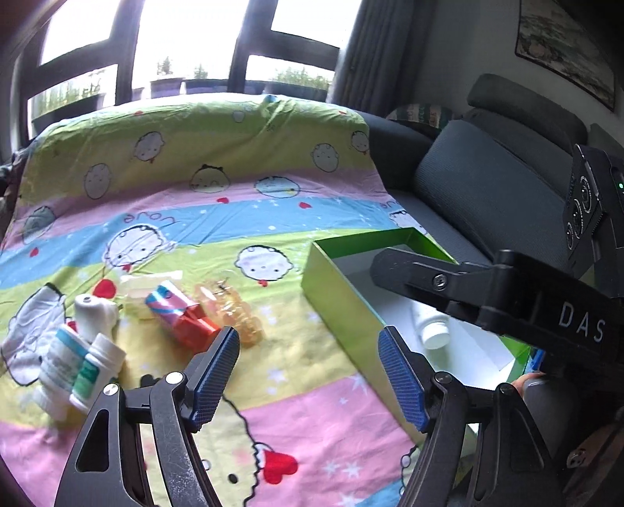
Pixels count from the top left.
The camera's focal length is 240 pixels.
| the surface at (304, 429) ↔ the surface at (482, 139) distance | 0.911 m |
| the cartoon bedsheet at pixel (242, 218)/the surface at (334, 332) closer to camera | The surface at (334, 332) |
| closer to viewer the surface at (482, 139) vs the surface at (187, 155) | The surface at (187, 155) |
| measured depth of the surface at (201, 93) | 0.909 m |
| foreground pick, the surface at (304, 429) vs the surface at (362, 242) | The surface at (304, 429) |
